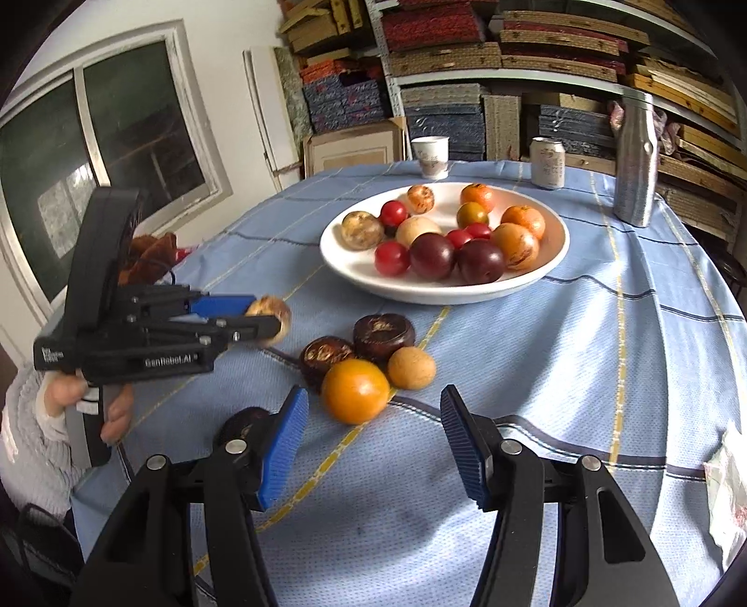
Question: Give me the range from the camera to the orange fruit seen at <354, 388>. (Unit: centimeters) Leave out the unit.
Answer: 14.9

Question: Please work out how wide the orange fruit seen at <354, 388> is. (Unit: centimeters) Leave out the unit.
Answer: 3.7

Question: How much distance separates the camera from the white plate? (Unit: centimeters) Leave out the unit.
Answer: 19.6

